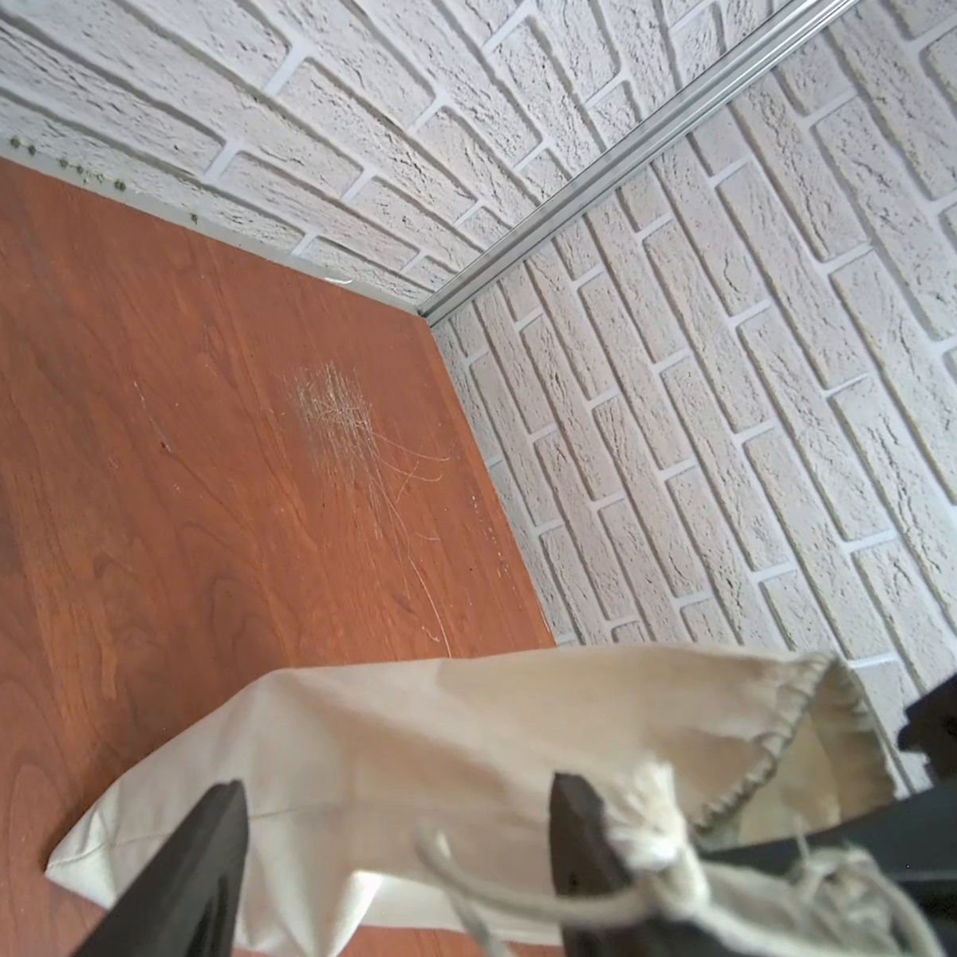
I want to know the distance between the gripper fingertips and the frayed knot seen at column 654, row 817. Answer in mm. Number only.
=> 41
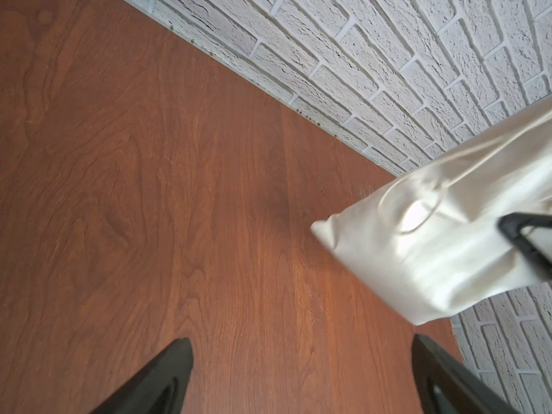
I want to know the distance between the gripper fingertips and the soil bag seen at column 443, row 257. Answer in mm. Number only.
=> 188
